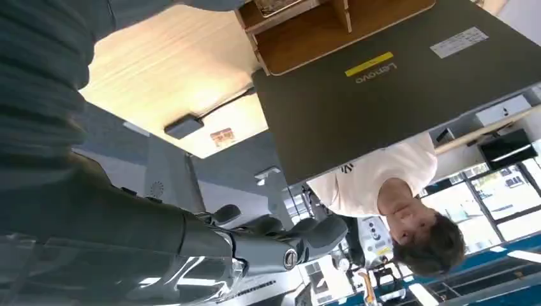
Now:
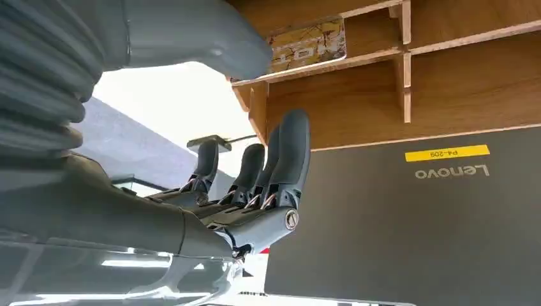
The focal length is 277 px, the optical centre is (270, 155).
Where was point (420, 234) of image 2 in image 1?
[371, 112]
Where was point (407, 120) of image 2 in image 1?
[350, 30]
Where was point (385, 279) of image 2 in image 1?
[360, 143]
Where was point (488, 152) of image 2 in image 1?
[392, 55]
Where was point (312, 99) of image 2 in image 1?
[288, 36]
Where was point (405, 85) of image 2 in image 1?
[345, 8]
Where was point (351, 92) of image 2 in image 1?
[311, 26]
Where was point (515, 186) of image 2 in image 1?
[411, 68]
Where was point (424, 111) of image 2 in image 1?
[356, 24]
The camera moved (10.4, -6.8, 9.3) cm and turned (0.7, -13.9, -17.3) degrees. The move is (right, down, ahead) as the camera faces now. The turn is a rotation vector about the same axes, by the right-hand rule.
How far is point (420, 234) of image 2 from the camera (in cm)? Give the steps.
In image 1: (371, 112)
Lens distortion: small
Corrected for the turn = (371, 112) rotated by (-0.7, 13.9, 17.3) degrees = (465, 157)
Parallax in y = 157 - 234 = -77 px
Pixels from centre = 157 - 155 = 2 px
Depth = (focal length * move down - pixels from centre * move ahead) / parallax = (277 * (-6.8) - 2 * 9.3) / (-77) = (-1883.6 - 18.6) / (-77) = -1902.2 / (-77) = 24.7 cm
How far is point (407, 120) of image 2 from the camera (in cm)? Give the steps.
In image 1: (350, 30)
Lens distortion: small
Corrected for the turn = (350, 30) rotated by (-0.7, 13.9, 17.3) degrees = (468, 62)
Parallax in x = 468 - 407 = 61 px
Pixels from centre = 468 - 270 = 198 px
Depth = (focal length * move right - pixels from centre * move ahead) / parallax = (277 * 10.4 - 198 * 9.3) / 61 = (2880.8 - 1841.4) / 61 = 1039.4 / 61 = 17.0 cm
